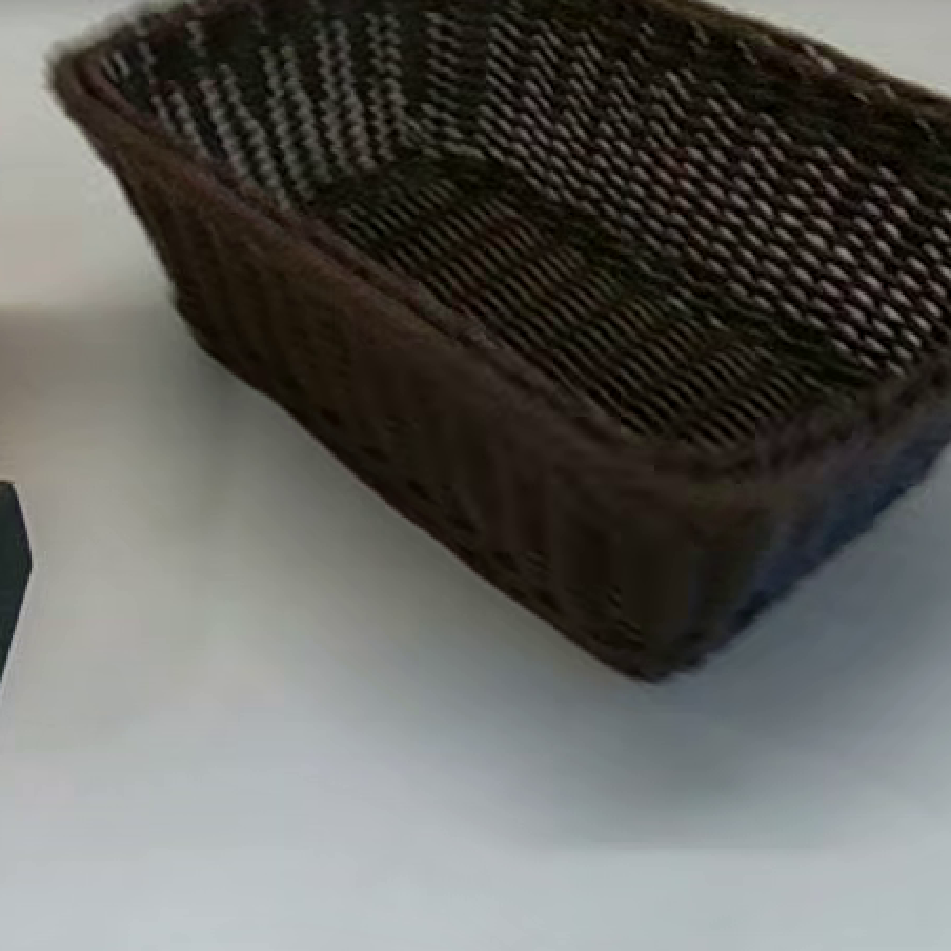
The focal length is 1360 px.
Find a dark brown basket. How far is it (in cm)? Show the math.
Pixel: (598, 272)
Edge pixels: (349, 468), (712, 4)
Apparent size = √((712 - 349)² + (468 - 4)²) = 589 px
Real size ≈ 18.1 cm
Depth = focal length × real size / apparent size = 1360 × 18.1 / 589 = 41.8 cm
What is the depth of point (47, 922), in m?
0.298
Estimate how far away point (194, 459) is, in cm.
41.5
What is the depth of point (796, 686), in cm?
34.1
